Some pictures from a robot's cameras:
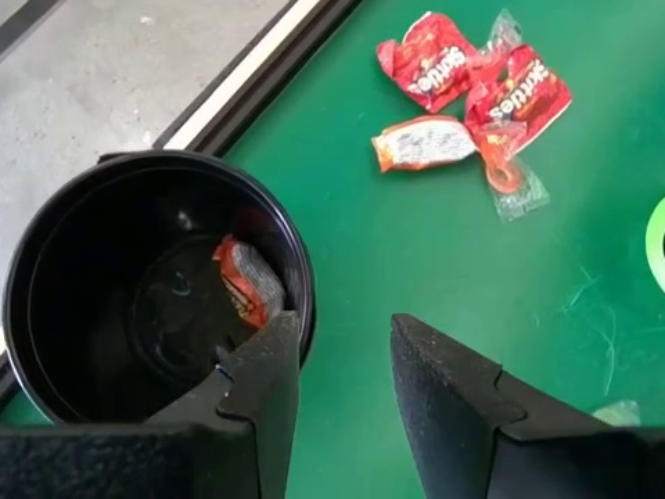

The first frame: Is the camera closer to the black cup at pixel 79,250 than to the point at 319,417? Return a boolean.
True
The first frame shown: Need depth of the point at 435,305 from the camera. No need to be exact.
About 13 inches.
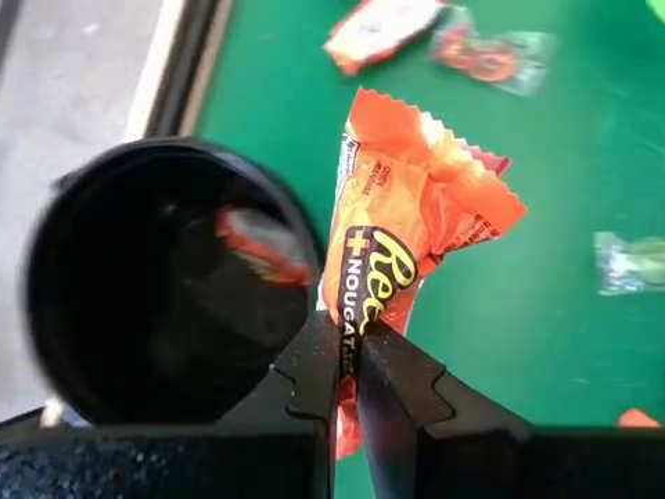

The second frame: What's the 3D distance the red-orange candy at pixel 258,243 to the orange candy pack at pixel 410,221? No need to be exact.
Just about 8 inches.
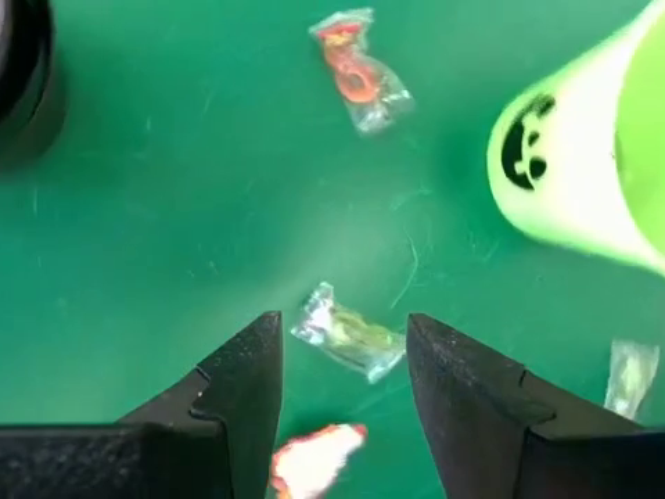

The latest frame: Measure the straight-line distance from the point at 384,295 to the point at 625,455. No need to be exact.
10 inches or so.
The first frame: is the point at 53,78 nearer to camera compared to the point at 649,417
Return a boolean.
False
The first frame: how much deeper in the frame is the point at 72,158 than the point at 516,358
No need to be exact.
34 inches farther.
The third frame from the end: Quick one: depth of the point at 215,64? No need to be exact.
Roughly 50 inches.
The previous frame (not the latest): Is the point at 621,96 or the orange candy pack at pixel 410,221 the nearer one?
The orange candy pack at pixel 410,221, I think.
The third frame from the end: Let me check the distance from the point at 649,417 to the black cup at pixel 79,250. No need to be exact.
Somewhere around 15 inches.
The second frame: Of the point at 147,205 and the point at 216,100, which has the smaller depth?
the point at 147,205
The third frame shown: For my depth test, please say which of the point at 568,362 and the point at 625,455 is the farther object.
I think the point at 568,362.
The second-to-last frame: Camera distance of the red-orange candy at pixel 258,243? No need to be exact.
The depth is 11 inches.
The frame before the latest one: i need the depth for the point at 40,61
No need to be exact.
Close to 49 inches.
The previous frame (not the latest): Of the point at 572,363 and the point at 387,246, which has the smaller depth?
I'd say the point at 387,246.
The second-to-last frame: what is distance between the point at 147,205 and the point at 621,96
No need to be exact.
~12 inches
